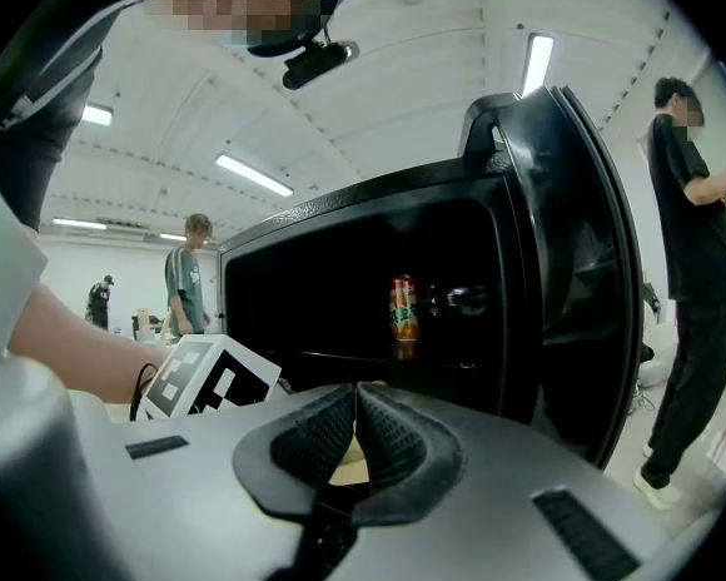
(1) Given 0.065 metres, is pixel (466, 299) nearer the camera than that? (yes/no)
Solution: no
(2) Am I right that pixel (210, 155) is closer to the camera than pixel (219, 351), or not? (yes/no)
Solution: no
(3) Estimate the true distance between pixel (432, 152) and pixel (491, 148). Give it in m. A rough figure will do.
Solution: around 3.2 metres
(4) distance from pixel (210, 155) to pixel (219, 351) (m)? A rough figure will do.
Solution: around 3.3 metres
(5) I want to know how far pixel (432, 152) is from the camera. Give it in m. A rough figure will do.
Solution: around 2.4 metres
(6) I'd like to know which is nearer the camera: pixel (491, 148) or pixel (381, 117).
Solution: pixel (491, 148)
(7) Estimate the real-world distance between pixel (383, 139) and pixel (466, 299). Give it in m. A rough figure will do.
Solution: around 2.9 metres
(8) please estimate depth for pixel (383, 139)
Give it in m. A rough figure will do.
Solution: around 2.2 metres
